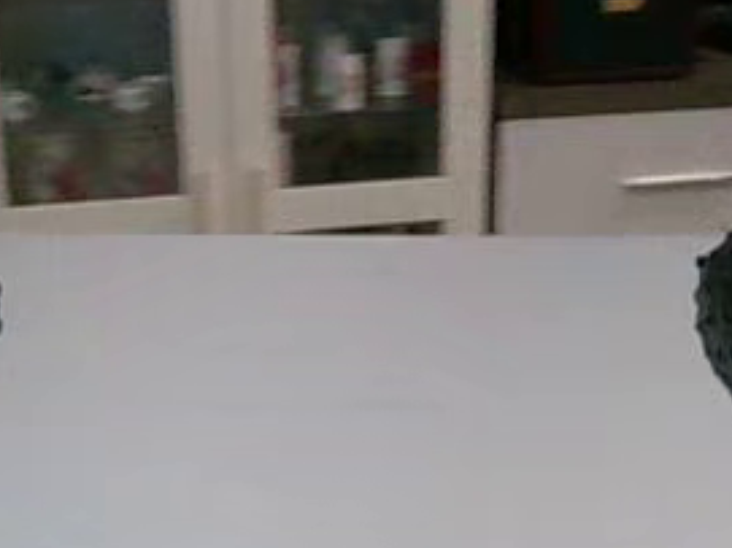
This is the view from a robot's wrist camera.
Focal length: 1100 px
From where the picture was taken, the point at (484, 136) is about 122 cm away.
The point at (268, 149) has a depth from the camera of 119 cm.
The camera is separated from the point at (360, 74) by 121 cm.
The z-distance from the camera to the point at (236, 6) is 113 cm.
